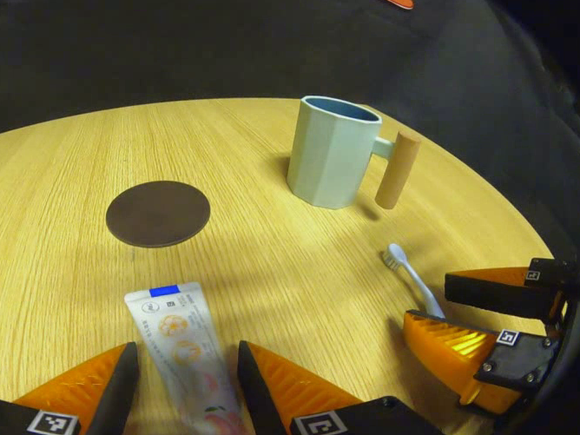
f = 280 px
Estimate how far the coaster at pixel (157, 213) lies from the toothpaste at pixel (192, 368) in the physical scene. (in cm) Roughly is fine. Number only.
14
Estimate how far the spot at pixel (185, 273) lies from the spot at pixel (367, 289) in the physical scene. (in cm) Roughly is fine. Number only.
13
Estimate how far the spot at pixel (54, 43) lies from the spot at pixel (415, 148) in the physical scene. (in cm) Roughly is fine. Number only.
53
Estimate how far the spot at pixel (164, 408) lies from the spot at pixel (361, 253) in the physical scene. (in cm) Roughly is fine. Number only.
18
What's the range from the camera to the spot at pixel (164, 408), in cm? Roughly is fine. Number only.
10
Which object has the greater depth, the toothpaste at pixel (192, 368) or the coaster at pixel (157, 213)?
coaster
